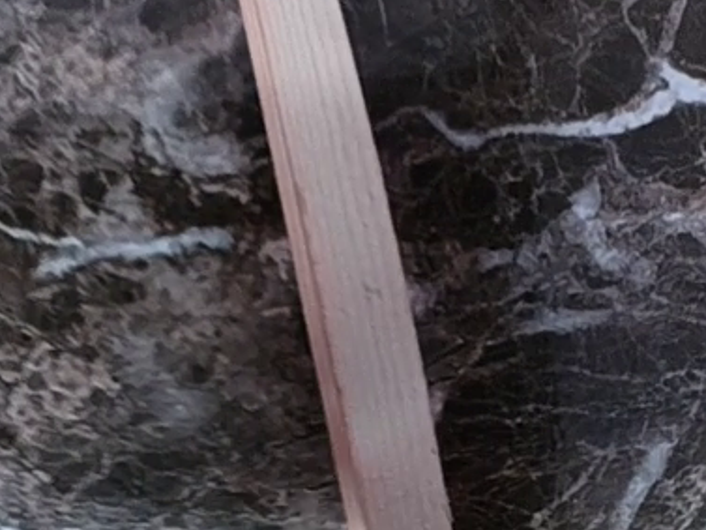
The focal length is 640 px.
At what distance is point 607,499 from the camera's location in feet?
0.42

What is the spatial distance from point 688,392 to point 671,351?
0.034ft

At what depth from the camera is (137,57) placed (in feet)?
0.46

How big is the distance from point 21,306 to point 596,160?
0.14 m

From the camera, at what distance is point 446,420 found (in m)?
0.13

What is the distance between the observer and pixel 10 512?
13.4cm

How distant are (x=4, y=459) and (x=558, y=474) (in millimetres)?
129

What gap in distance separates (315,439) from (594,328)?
6.4 centimetres

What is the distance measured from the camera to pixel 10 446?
13.5cm

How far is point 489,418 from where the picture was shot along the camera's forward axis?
0.13 m

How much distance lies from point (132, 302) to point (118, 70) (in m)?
0.06

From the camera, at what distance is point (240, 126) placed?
0.14 metres

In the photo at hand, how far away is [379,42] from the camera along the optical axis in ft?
0.45

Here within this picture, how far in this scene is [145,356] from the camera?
0.13 metres

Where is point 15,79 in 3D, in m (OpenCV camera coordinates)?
(-0.083, -0.047, 0.140)

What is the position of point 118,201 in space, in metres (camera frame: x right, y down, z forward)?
(-0.052, -0.015, 0.137)

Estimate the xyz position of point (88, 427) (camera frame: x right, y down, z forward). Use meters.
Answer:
(-0.060, 0.037, 0.134)

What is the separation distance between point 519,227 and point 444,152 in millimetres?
22
